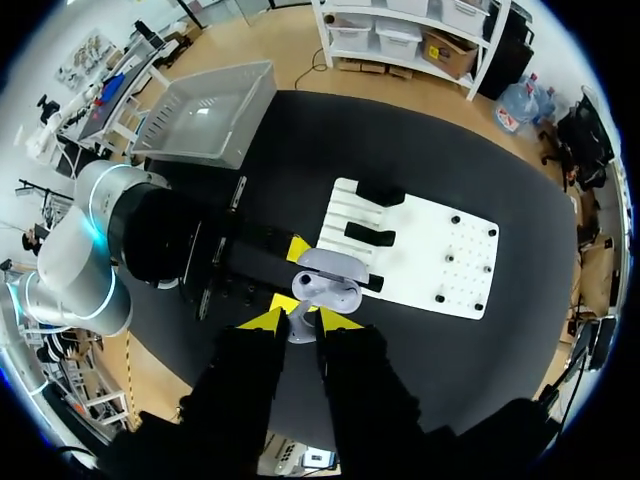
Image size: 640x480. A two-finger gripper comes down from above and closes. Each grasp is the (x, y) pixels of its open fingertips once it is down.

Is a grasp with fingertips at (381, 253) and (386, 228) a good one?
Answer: Yes

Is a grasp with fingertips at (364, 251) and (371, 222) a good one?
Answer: Yes

